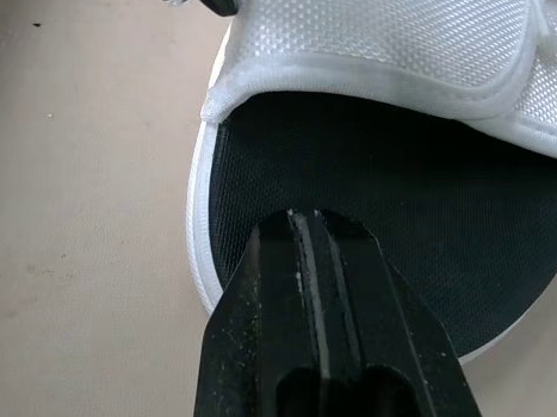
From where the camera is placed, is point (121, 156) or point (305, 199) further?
point (121, 156)

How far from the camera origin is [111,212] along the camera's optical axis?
0.385 feet

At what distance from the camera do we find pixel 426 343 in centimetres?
6.3

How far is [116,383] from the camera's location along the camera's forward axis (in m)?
0.107

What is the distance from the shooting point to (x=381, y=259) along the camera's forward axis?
7.3cm

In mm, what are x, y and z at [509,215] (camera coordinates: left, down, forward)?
(-59, 2, 120)

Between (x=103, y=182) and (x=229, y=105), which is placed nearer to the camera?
(x=229, y=105)

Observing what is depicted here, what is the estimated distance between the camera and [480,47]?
4.02 inches

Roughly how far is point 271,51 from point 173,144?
5.2 cm

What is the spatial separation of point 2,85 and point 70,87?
0.017m

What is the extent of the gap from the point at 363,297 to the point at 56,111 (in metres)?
0.100

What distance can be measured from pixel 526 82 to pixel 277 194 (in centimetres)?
7.0

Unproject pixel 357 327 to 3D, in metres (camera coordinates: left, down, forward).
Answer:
(-0.010, 0.015, 0.061)

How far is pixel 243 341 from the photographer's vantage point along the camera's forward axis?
0.061 metres

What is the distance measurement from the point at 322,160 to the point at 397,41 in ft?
0.095

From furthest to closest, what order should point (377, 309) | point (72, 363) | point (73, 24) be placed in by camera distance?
1. point (73, 24)
2. point (72, 363)
3. point (377, 309)

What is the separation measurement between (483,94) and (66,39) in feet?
0.373

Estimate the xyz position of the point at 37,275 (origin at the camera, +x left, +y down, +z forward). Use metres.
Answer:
(0.057, 0.016, 0.109)

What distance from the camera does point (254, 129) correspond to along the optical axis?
0.096 m

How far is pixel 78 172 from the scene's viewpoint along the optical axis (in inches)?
4.67

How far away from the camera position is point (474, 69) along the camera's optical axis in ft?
0.329

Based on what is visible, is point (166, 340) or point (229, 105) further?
point (166, 340)

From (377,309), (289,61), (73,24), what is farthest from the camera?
(73,24)
